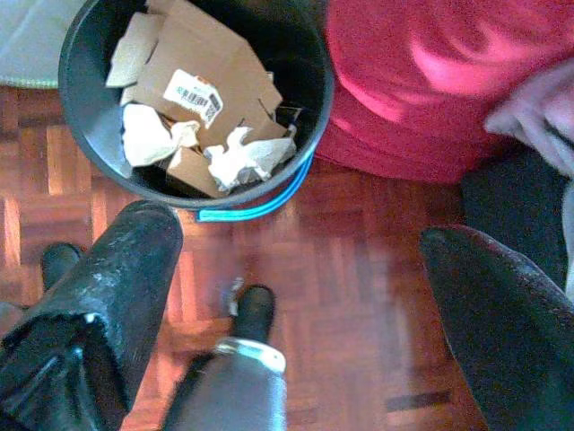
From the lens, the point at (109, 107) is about 49 centimetres away.
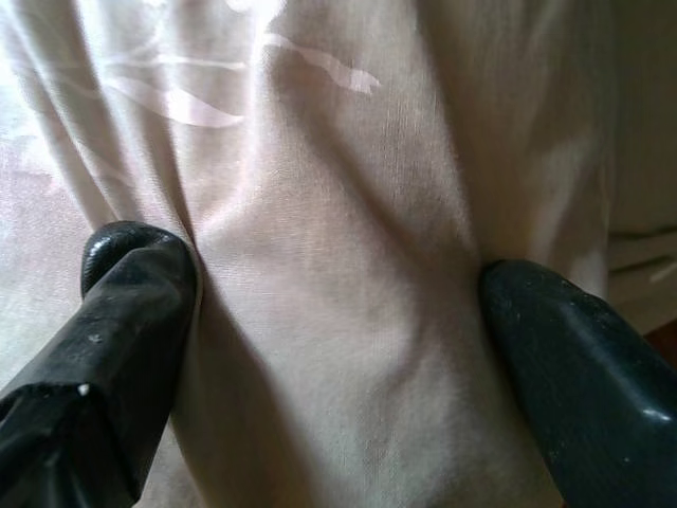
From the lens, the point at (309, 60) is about 8 centimetres away.
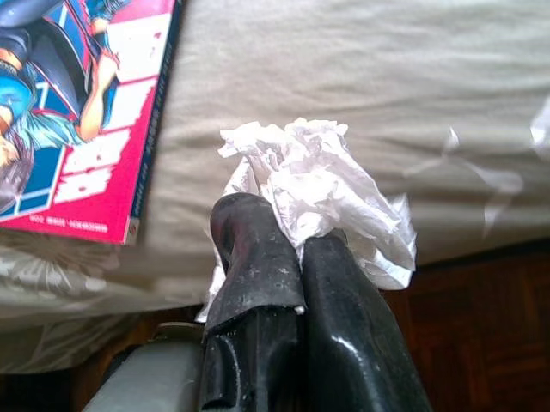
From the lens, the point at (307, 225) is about 8 centimetres away.
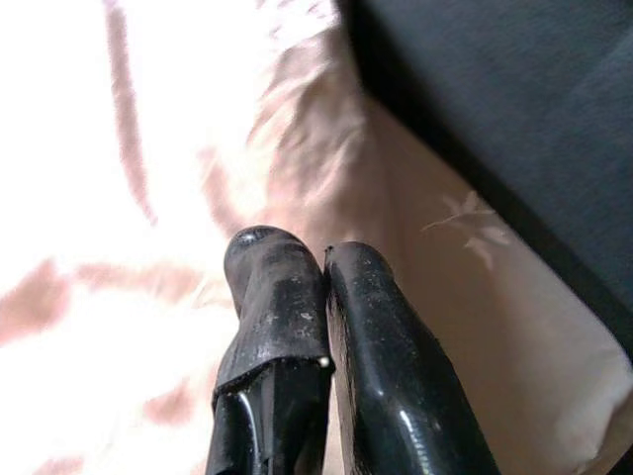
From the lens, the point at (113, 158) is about 23 centimetres away.
